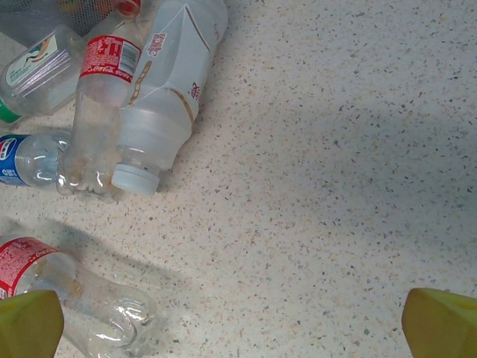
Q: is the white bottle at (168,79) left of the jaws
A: yes
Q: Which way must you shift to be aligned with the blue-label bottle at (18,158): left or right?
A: left
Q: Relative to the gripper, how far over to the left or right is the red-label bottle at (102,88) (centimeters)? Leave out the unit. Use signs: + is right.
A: -12.2
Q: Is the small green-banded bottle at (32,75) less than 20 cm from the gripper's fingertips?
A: no
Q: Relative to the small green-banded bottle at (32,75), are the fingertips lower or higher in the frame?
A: lower
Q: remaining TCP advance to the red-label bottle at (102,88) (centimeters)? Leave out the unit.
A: 26.7
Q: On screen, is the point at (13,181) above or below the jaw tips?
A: above
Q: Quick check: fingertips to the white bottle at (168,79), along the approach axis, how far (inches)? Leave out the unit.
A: 9.2
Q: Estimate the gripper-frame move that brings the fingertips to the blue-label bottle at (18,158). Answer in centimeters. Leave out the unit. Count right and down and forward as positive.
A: [-20.7, 5.8, 24.2]
